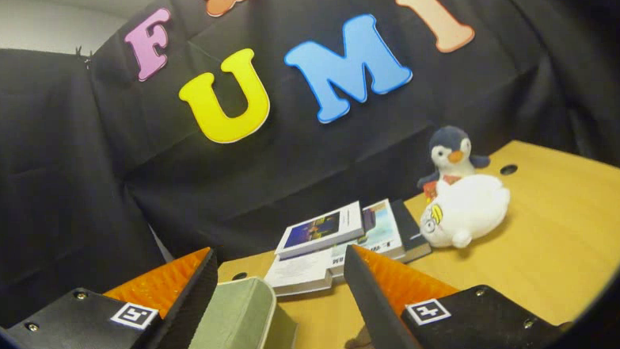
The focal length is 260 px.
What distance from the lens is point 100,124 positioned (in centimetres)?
90.0

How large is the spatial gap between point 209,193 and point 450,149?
83.9 centimetres

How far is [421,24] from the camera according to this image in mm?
694

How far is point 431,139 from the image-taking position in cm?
58.1

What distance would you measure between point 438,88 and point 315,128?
1.491ft

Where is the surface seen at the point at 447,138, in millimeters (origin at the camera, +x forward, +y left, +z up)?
(532, -318, 85)

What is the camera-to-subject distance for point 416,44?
0.722 metres

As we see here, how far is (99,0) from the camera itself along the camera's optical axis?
4.759 ft

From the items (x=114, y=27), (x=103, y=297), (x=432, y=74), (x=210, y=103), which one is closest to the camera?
(x=103, y=297)

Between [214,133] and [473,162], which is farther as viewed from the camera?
[214,133]

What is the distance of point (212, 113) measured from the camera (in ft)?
2.867

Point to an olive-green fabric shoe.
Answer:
[234, 345]

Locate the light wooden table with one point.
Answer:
(559, 234)

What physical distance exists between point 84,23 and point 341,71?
8.929 ft

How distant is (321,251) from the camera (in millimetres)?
582

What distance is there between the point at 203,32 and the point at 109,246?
1.058 metres

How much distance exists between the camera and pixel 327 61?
2.589ft

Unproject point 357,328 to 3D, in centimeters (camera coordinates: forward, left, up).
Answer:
(37.5, -9.1, -31.1)

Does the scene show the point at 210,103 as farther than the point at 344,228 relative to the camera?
Yes
